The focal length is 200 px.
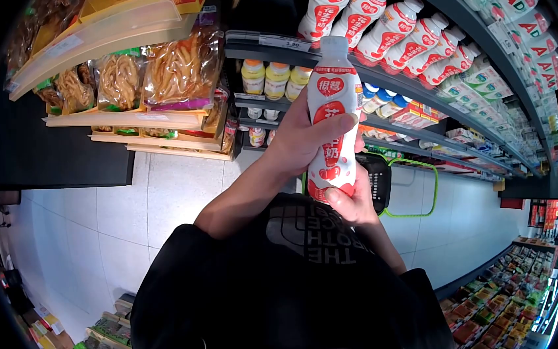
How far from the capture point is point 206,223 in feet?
1.039

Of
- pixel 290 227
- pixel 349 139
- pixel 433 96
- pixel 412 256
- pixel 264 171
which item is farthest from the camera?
pixel 412 256

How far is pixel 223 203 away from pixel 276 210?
0.303 ft

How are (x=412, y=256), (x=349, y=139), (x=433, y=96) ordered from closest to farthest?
1. (x=349, y=139)
2. (x=433, y=96)
3. (x=412, y=256)

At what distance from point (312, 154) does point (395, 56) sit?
0.321m

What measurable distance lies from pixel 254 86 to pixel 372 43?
13.98 inches

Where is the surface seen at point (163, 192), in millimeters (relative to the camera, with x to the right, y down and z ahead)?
(-788, 126, 1209)

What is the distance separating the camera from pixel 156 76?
14.09 inches

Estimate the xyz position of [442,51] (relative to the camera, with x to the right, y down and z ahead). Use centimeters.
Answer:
(32.8, -25.2, 24.8)

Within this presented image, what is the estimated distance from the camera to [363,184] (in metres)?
0.272

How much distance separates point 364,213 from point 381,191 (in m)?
0.958

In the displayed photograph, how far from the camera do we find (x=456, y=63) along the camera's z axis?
0.851 feet

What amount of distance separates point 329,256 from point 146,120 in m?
0.518

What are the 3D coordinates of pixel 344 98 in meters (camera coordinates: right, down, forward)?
(0.066, -0.078, 0.189)

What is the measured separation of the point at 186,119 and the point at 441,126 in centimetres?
104.4

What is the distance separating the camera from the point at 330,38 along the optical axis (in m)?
0.172

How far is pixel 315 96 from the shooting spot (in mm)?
206

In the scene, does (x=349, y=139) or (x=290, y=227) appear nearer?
(x=349, y=139)

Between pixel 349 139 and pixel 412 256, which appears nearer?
pixel 349 139

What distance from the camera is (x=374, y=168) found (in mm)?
1188

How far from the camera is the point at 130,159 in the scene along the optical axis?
1.133 meters

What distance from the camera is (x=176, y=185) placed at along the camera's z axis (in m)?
1.253
